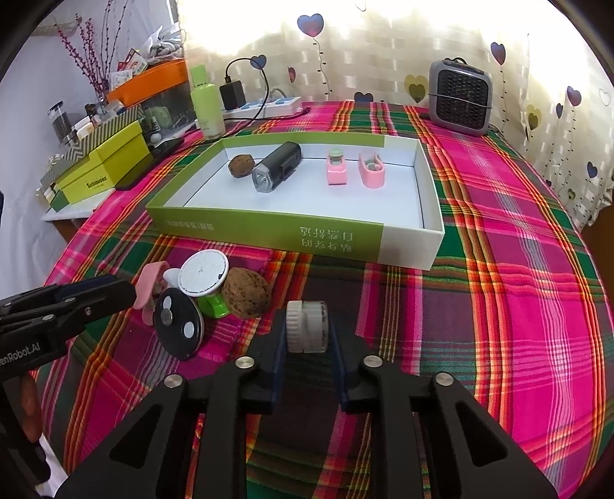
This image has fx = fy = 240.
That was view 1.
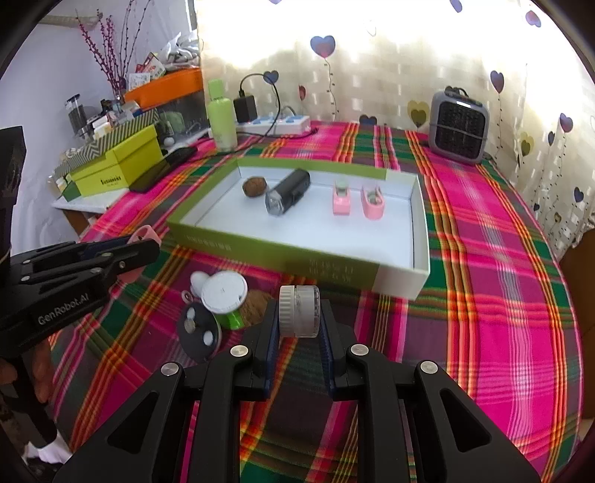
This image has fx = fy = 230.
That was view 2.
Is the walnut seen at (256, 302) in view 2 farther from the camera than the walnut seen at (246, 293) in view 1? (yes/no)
Yes.
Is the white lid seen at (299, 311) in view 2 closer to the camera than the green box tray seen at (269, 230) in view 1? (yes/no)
Yes.
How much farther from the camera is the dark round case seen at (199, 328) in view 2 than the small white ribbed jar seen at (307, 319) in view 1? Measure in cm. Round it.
4 cm.
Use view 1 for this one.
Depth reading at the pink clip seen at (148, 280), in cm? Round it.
~14 cm.
